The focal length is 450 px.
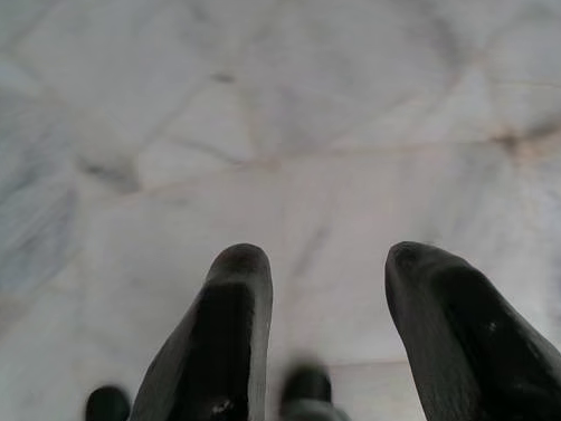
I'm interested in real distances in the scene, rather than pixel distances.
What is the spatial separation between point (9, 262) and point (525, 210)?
2.698 ft

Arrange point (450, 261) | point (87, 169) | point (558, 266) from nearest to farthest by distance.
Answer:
point (450, 261)
point (558, 266)
point (87, 169)

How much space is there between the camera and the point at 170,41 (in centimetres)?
82.4

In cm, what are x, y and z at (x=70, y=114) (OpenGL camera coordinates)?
(-37.5, 17.2, -81.4)

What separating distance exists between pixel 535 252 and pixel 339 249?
0.29m

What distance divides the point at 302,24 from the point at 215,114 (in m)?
0.23

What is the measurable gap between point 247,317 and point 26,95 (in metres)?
0.92

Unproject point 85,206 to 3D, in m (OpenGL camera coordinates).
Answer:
(-0.327, 0.007, -0.758)

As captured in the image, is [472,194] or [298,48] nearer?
[472,194]

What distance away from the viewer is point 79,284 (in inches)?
27.45

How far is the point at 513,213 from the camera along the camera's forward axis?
67.4 centimetres

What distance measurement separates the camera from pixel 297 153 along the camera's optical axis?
2.406ft

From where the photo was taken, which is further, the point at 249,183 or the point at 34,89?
the point at 34,89

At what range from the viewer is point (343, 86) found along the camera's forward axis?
780 mm

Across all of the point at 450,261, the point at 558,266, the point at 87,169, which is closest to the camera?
the point at 450,261

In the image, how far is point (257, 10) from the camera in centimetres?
82.8

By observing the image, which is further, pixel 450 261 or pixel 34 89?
pixel 34 89

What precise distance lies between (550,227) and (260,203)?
1.429 feet

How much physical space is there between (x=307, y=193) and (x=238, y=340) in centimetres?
64.4

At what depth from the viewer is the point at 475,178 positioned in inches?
27.27

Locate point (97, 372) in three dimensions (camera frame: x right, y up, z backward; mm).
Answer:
(-269, -239, -656)

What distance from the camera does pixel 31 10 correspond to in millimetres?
854

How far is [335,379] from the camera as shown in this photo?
63.2cm
